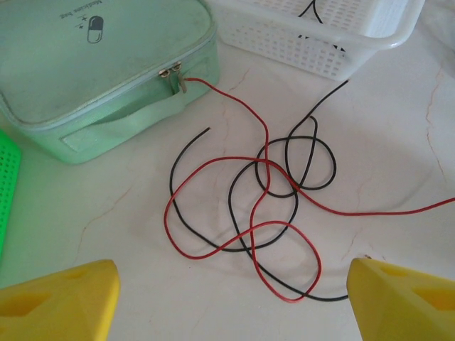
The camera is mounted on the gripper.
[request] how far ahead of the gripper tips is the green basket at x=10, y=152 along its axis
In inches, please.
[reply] ~9.2in.
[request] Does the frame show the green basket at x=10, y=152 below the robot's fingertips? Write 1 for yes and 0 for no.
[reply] 0.
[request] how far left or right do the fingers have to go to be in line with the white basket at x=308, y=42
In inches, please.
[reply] Right 3.6in.
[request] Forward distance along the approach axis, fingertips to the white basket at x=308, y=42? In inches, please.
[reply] ~11.4in.
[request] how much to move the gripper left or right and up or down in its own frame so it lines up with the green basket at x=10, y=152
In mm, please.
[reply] Left 262mm and down 51mm.
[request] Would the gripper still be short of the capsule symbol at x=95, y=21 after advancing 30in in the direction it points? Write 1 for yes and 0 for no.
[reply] 0
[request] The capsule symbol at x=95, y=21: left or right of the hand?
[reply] Left.
